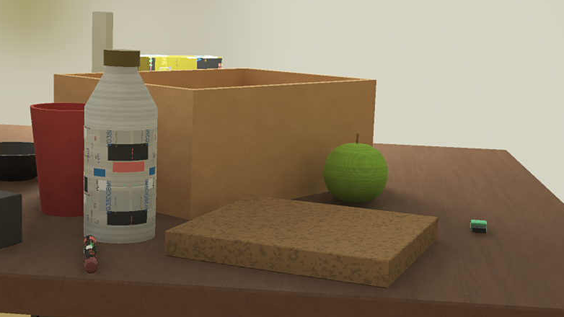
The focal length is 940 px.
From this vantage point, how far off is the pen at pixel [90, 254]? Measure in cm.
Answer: 69.8 cm.
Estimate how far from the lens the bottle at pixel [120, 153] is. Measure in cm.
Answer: 76.1 cm.
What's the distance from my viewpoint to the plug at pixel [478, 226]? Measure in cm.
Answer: 86.1 cm.
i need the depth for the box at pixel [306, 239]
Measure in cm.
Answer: 72.6 cm.
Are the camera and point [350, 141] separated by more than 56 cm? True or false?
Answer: True.
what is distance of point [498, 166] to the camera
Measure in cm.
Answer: 125.8 cm.
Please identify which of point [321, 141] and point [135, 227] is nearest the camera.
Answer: Point [135, 227].
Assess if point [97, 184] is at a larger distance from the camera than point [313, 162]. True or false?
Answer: False.
